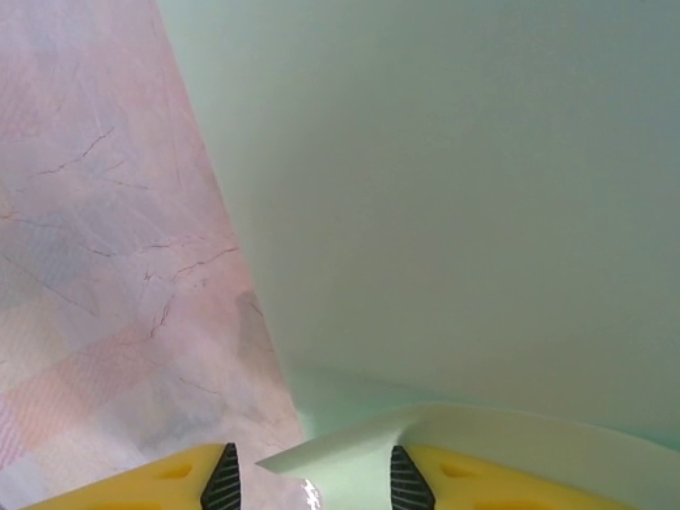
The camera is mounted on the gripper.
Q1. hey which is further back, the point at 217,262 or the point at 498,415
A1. The point at 217,262

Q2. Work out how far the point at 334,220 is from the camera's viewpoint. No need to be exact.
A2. Roughly 0.08 m

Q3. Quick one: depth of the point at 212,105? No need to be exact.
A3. Roughly 0.09 m

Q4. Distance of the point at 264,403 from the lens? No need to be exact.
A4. Roughly 0.11 m

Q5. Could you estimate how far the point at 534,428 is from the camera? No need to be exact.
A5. Roughly 0.07 m

